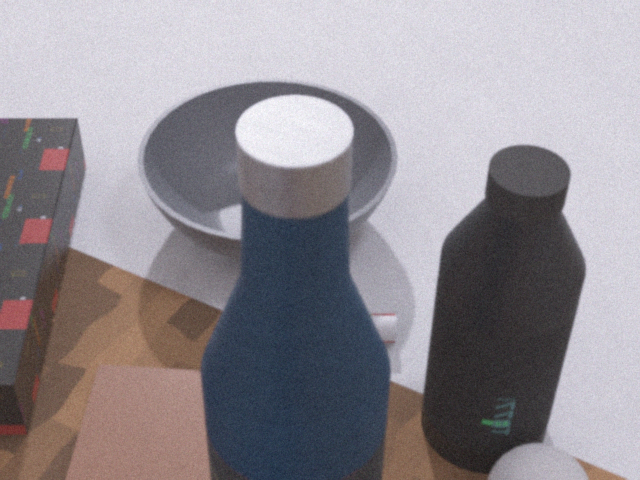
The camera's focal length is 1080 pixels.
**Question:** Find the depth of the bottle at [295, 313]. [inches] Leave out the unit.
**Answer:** 11.8

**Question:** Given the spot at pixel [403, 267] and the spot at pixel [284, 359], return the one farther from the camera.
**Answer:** spot at pixel [403, 267]

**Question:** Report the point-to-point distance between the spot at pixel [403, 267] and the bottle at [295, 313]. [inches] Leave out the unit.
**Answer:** 10.9

